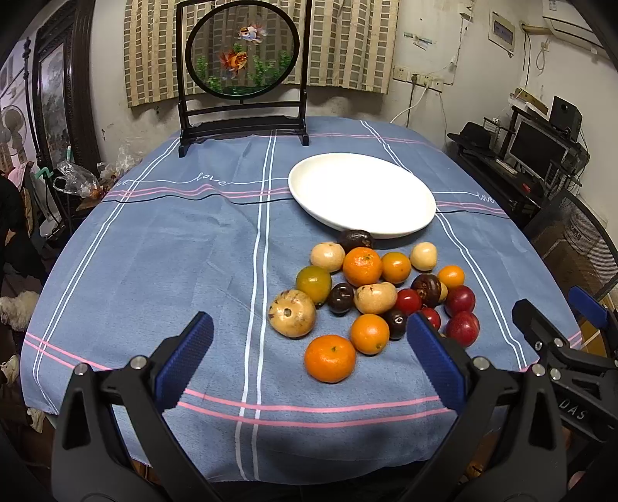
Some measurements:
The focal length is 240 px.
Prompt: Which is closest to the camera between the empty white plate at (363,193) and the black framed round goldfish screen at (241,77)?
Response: the empty white plate

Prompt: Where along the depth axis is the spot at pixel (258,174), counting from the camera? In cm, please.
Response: ~45.2 cm

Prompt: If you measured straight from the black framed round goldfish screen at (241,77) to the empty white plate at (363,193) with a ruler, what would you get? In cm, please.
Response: ~45.4 cm

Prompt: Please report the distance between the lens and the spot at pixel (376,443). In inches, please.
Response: ~5.3 in

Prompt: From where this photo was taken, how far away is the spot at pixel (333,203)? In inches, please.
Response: ~15.1 in

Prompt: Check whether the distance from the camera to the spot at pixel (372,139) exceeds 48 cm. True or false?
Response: true

